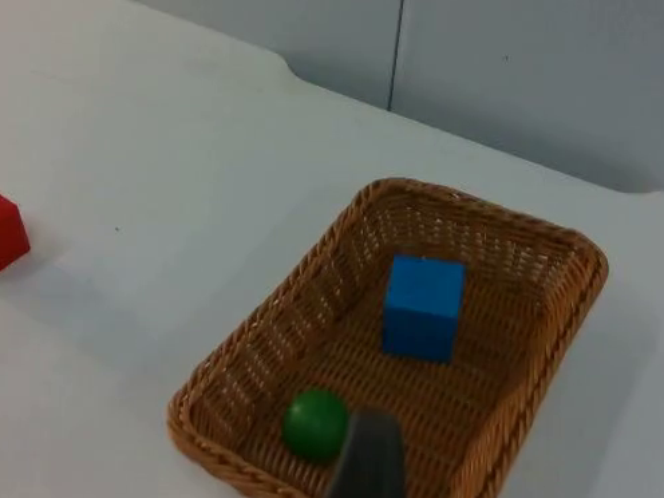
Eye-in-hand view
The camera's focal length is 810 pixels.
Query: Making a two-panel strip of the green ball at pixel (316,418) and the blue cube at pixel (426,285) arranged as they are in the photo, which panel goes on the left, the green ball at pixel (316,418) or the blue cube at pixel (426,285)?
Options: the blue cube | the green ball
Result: the green ball
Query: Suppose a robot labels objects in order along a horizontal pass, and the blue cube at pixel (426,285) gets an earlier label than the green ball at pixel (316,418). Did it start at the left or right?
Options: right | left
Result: right
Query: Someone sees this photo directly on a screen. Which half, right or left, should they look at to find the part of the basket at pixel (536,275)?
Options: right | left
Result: right
